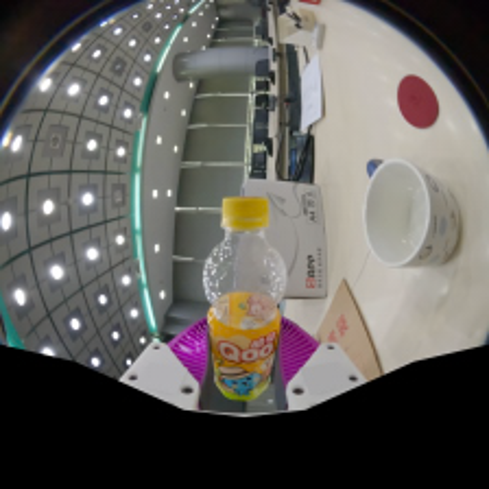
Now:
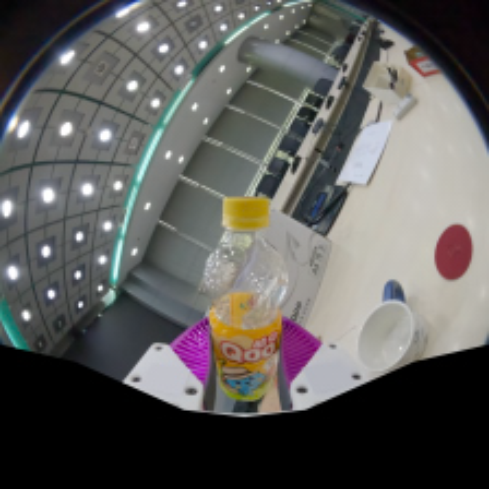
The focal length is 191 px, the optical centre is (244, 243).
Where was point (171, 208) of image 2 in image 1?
[180, 241]
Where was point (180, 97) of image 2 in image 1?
[141, 137]
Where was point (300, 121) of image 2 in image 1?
[260, 110]
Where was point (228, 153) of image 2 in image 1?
[210, 169]
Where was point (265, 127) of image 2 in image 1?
[232, 130]
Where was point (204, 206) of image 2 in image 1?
[209, 226]
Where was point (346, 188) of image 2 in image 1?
[309, 132]
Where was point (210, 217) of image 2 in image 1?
[219, 233]
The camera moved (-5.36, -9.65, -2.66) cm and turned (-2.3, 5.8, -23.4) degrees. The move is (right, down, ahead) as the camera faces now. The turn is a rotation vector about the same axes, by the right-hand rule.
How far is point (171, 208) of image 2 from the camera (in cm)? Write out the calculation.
Match in image 1: (180, 241)
Lens distortion: too large to triangulate
Depth by eye ≈ 507.9 cm
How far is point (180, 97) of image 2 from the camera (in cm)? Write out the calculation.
Match in image 1: (141, 137)
Lens distortion: too large to triangulate
Depth by eye ≈ 256.9 cm
